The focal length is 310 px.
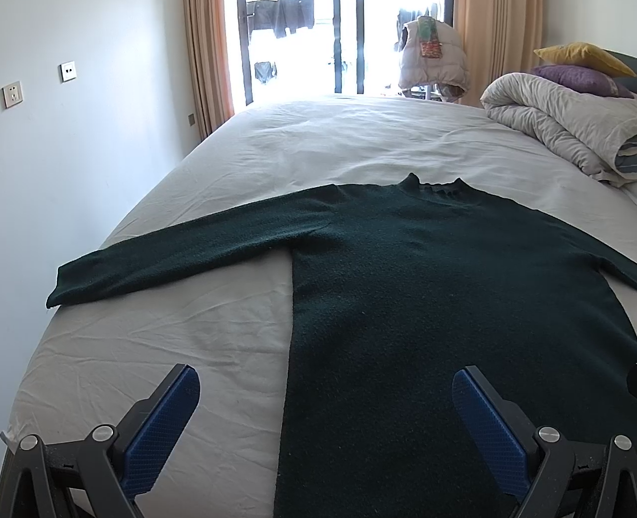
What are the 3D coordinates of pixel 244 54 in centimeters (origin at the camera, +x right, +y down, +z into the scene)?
(-62.0, -170.9, 210.7)

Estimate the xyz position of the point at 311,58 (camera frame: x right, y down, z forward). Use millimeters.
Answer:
(-72, -1745, 2276)

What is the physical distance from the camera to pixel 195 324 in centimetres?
25.8

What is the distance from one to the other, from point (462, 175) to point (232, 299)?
0.670 m

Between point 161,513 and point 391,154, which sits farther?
point 391,154

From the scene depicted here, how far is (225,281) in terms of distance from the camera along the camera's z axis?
304 millimetres

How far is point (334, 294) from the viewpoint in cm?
28.5

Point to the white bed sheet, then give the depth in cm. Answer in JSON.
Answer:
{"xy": [159, 336], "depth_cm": 24.5}

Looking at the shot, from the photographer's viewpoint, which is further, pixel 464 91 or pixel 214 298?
pixel 464 91

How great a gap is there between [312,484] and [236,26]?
9.180 ft

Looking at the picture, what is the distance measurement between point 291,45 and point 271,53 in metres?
0.181

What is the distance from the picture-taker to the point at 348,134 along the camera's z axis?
0.941 metres

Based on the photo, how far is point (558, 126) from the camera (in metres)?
0.951

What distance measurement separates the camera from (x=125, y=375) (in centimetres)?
21.0

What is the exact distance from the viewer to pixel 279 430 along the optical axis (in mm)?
183

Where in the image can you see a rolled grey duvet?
(590, 122)

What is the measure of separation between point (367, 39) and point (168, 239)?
8.518 ft

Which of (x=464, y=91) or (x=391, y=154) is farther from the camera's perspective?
(x=464, y=91)

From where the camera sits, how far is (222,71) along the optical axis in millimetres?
1940

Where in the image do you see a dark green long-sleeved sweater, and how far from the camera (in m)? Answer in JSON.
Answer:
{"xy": [415, 307], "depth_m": 0.271}
